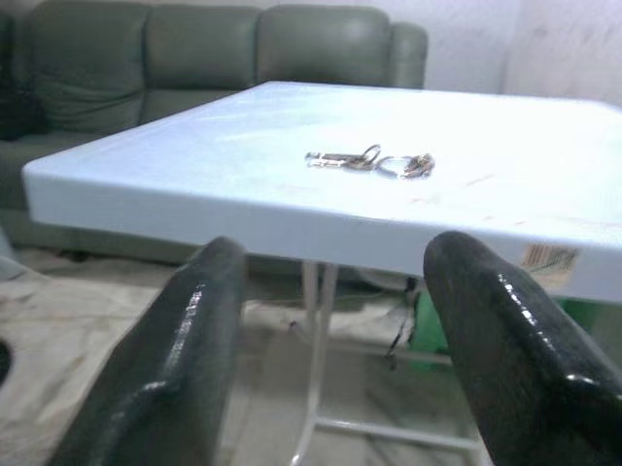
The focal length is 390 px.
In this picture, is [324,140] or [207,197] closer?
[207,197]

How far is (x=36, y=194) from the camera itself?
31.3 cm

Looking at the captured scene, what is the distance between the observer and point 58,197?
31.1 centimetres

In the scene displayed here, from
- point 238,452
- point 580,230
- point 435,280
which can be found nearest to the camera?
point 435,280

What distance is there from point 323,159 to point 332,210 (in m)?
0.117

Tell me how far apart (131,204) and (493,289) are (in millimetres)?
289

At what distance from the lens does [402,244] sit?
270 mm

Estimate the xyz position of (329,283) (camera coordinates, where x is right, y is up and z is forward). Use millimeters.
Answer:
(37, -108, 759)

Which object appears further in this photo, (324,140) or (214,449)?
(324,140)

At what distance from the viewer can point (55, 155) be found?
0.337m

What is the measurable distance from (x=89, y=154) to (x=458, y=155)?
13.87 inches

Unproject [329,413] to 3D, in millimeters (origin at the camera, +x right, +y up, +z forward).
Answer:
(47, -448, 952)

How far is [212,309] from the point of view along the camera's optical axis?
0.227 feet

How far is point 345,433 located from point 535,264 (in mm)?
778

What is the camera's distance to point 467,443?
2.501 feet

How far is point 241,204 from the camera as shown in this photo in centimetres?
28.1

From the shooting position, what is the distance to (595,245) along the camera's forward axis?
0.250 metres

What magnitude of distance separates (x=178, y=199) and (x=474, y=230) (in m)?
0.209

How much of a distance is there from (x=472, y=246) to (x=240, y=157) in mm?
305

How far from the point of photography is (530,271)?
0.265 m

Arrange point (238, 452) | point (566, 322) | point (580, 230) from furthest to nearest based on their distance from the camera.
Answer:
point (238, 452) → point (580, 230) → point (566, 322)

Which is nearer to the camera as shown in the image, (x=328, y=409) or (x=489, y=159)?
(x=489, y=159)

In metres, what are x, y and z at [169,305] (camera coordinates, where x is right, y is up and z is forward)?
(-0.024, -0.013, 0.067)
